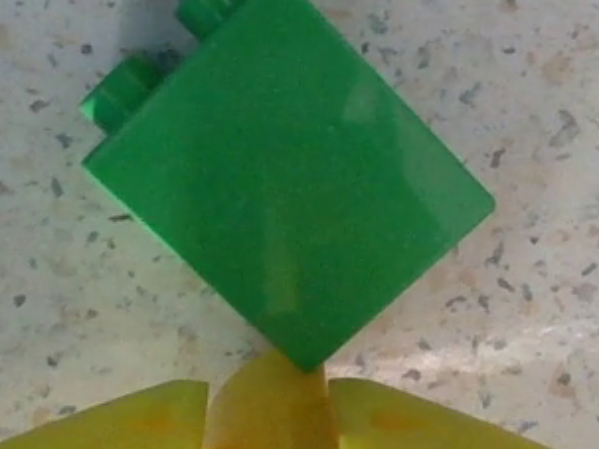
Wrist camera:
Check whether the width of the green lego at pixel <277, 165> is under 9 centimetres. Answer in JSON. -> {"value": true}
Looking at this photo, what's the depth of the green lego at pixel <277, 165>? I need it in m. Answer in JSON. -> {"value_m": 0.088}
